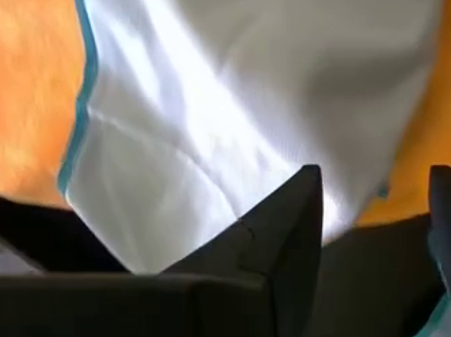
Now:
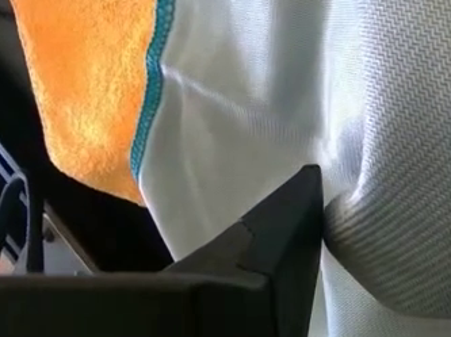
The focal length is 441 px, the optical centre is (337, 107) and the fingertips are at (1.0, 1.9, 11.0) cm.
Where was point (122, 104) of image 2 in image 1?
[41, 134]
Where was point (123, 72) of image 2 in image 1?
[38, 108]
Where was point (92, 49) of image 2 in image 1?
[8, 94]
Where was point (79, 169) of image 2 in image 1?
[7, 188]
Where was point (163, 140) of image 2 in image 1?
[89, 161]
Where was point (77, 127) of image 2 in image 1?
[1, 154]
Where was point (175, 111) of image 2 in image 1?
[97, 140]
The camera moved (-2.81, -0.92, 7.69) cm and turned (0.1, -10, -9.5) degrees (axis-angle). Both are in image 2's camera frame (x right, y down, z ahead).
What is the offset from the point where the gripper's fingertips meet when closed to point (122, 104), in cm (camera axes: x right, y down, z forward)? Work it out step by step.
Same point in image 1: (41, 134)
Lens distortion: small, but there's too little parallax to triangulate reliably
Estimated depth ≈ 17.1 cm
Right of the camera = (x - centre x) × depth / focal length = (122 - 337) × 17.1 / 441 = -8.3 cm
Down from the camera = (y - centre y) × depth / focal length = (104 - 107) × 17.1 / 441 = -0.1 cm
Offset = (right, down, depth) - fingertips = (-8.3, -0.1, 17.1) - (1.0, 1.9, 11.0) = (-9.3, -2.0, 6.1) cm
Would the fingertips close on that exact spot? no
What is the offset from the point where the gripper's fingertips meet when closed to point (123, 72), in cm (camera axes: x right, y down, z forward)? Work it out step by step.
Same point in image 1: (38, 108)
Lens distortion: small, but there's too little parallax to triangulate reliably
Estimated depth ≈ 16.8 cm
Right of the camera = (x - centre x) × depth / focal length = (123 - 337) × 16.8 / 441 = -8.2 cm
Down from the camera = (y - centre y) × depth / focal length = (72 - 107) × 16.8 / 441 = -1.3 cm
Offset = (right, down, depth) - fingertips = (-8.2, -1.3, 16.8) - (1.0, 1.9, 11.0) = (-9.2, -3.2, 5.8) cm
Would the fingertips close on that exact spot? no
